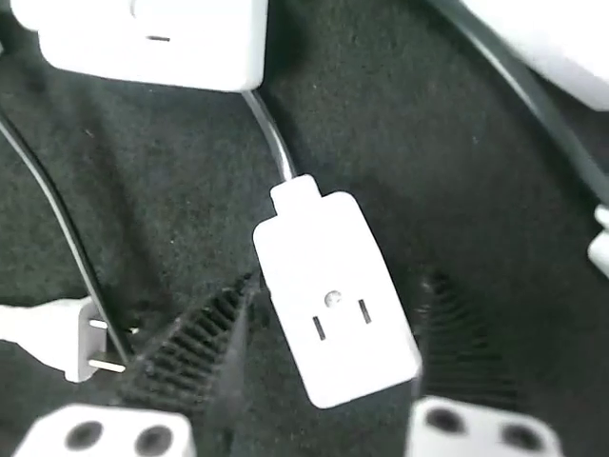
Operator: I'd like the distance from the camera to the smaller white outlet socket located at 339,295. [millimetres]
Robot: approximately 106 millimetres
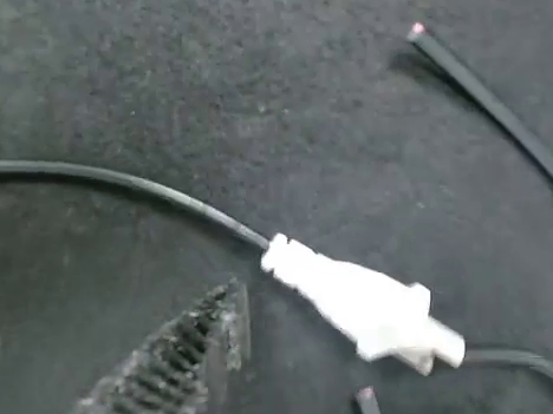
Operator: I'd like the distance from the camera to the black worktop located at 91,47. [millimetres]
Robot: approximately 129 millimetres
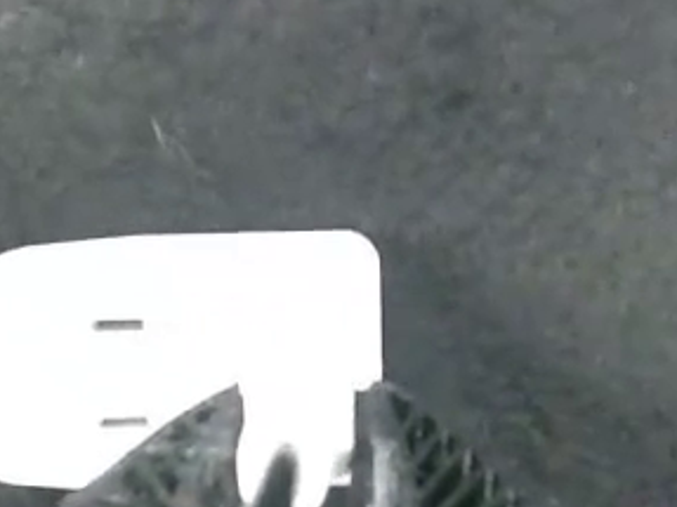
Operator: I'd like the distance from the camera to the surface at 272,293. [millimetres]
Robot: approximately 134 millimetres
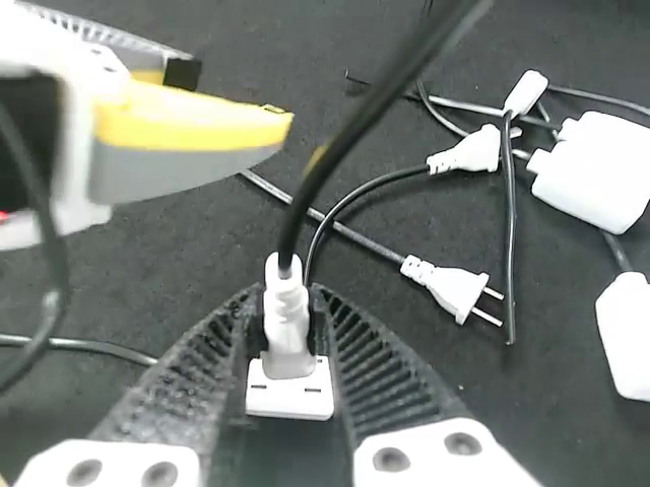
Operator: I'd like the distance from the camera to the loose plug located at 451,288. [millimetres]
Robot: approximately 215 millimetres
